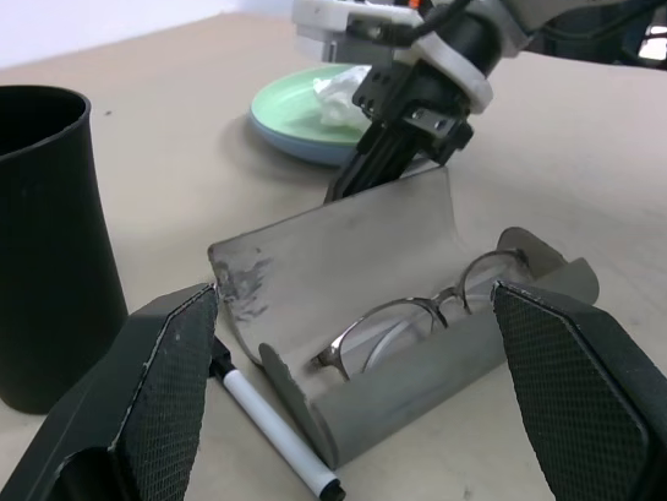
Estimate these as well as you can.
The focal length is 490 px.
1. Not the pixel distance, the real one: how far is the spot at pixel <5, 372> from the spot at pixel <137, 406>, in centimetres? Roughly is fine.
15 centimetres
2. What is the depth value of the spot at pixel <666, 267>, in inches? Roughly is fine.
10 inches
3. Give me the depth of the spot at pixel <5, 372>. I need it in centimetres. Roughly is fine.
17 centimetres
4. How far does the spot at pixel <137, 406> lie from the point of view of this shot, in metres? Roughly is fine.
0.06 metres
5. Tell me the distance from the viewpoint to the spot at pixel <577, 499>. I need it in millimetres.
72 millimetres
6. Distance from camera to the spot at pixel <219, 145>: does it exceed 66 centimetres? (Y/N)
N
